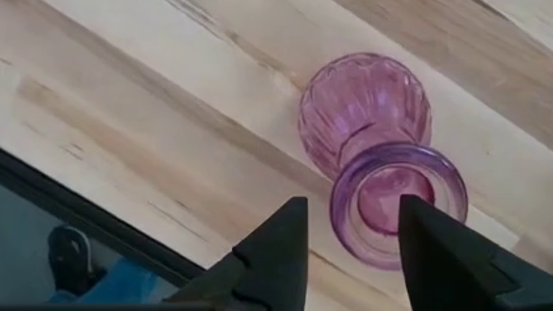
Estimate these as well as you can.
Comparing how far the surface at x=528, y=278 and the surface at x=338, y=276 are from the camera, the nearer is the surface at x=528, y=278.
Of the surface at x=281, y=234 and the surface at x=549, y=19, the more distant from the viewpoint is the surface at x=549, y=19.
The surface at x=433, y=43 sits 22.8 centimetres from the camera.
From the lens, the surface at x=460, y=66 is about 22.9 centimetres away.
